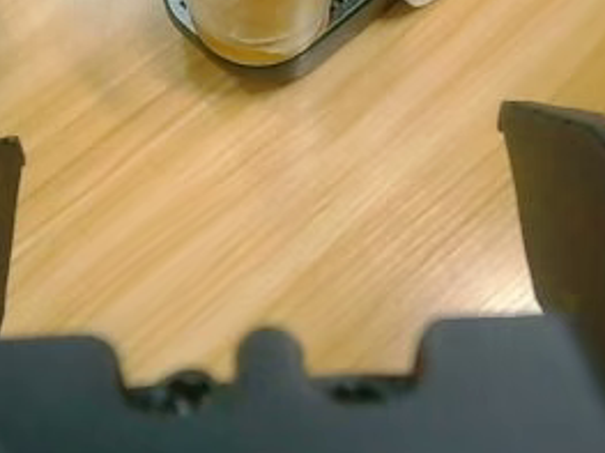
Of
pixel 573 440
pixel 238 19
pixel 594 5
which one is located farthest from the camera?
pixel 594 5

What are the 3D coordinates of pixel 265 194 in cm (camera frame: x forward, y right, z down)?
(30.4, -1.7, -1.4)

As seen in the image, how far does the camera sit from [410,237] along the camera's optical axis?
0.299m

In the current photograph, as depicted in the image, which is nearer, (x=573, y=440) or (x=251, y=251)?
(x=573, y=440)

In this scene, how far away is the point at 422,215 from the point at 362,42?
9.3 cm

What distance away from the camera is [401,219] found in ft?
0.988

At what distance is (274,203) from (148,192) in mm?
57

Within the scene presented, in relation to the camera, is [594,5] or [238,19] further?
[594,5]

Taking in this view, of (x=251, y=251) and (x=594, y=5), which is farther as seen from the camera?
(x=594, y=5)

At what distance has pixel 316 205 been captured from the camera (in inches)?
11.90

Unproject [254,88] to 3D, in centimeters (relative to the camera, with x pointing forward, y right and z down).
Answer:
(32.3, -2.3, -6.6)

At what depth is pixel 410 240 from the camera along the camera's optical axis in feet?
0.978

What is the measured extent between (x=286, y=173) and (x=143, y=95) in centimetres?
8.0

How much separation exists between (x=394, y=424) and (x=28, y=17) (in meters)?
0.339

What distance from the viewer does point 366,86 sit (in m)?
0.324

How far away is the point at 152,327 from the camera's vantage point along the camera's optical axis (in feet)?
0.923

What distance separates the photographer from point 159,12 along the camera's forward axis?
0.337 metres

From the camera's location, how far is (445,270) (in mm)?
294

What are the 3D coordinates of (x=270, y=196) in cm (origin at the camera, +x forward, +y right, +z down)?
(30.4, -1.4, -1.3)

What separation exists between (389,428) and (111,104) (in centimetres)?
29.2

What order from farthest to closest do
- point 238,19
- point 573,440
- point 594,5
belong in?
point 594,5 → point 238,19 → point 573,440

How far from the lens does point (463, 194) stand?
0.307 meters

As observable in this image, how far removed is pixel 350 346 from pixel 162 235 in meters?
0.093
